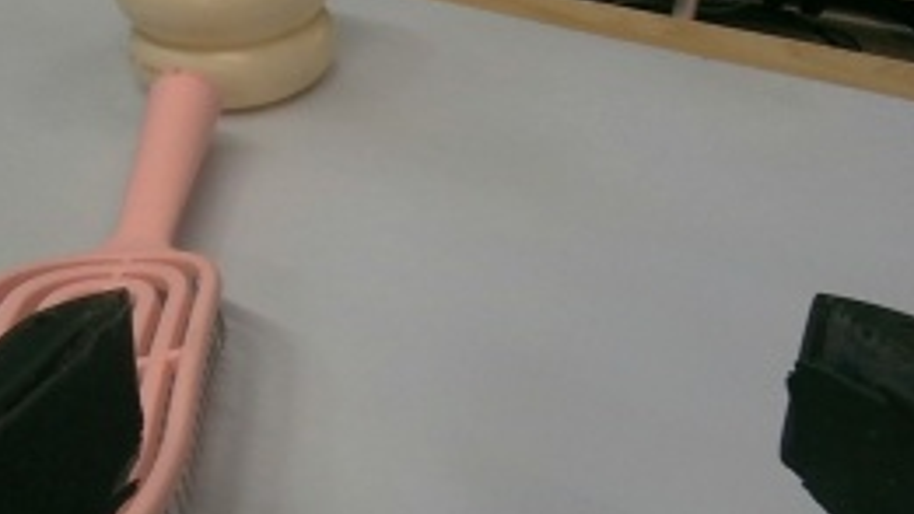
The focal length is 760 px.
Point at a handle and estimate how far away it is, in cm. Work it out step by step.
Location: (180, 117)
Edges: (139, 156), (193, 170)
Span in pixels = √((193 − 139)² + (170 − 156)²) = 56 px
True span ≈ 2.1 cm
Distance = focal length × true span / span in pixels = 760 × 2.1 / 56 = 28.5 cm
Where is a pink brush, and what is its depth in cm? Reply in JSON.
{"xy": [169, 281], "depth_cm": 22.8}
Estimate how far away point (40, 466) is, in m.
0.07
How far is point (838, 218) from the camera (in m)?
0.30
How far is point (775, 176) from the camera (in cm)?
32.0
